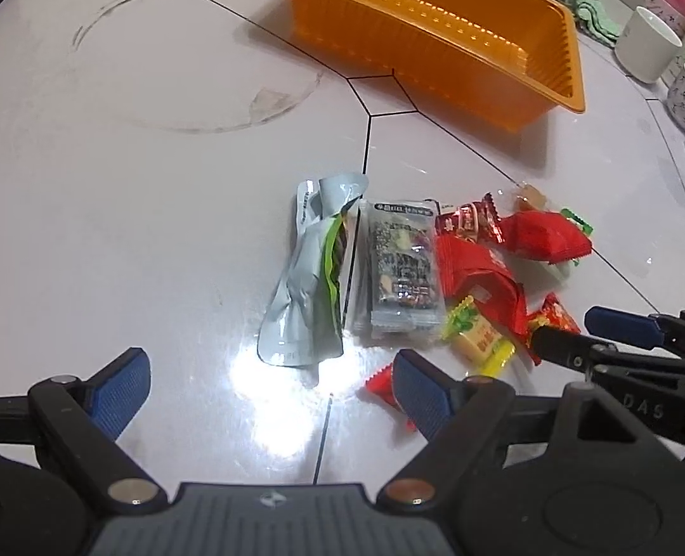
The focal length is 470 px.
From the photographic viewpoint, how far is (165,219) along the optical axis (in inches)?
10.27

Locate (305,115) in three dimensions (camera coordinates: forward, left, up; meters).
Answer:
(0.327, 0.025, 0.117)

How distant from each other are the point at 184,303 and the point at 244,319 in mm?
34

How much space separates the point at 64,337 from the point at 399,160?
0.25 metres

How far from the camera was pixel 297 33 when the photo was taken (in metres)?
0.37

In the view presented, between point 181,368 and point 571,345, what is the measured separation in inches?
7.95

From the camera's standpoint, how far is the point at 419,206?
305 millimetres

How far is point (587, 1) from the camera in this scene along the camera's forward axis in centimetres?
52.5

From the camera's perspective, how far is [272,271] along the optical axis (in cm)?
26.3

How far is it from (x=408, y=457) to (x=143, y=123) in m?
0.27

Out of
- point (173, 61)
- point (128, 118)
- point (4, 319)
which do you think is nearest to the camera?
point (4, 319)

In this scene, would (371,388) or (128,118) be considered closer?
(371,388)

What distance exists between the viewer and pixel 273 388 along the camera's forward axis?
233 millimetres

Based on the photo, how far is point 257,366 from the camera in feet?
0.78

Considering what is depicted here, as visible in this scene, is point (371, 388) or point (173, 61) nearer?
point (371, 388)

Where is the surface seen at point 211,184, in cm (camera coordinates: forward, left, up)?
(28.0, 8.0, 5.8)

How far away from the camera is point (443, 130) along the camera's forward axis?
35.6 centimetres

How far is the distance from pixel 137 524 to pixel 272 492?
0.77 inches

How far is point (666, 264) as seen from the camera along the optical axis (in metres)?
0.36

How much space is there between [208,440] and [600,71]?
60.0cm

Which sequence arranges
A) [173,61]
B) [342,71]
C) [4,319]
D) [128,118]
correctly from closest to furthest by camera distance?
[4,319]
[128,118]
[173,61]
[342,71]

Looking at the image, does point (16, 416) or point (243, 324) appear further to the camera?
point (243, 324)

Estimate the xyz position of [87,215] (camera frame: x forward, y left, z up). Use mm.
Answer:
(249, 150, 36)
